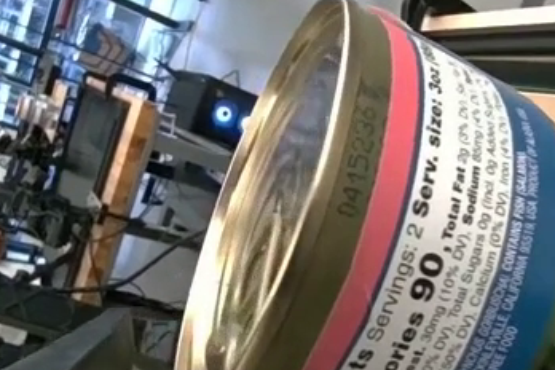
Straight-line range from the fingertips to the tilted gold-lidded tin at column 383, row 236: 4.7 cm.
